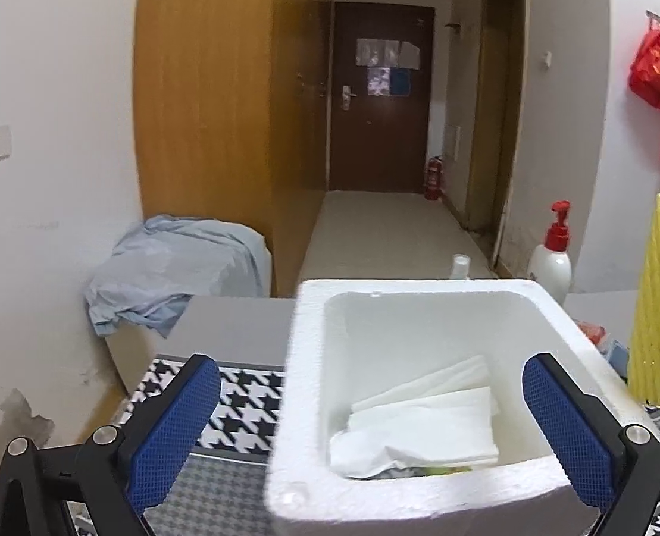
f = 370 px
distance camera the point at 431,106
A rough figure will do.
11 ft.
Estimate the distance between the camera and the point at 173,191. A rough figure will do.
5 ft.
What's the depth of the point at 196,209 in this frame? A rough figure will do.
5 ft.
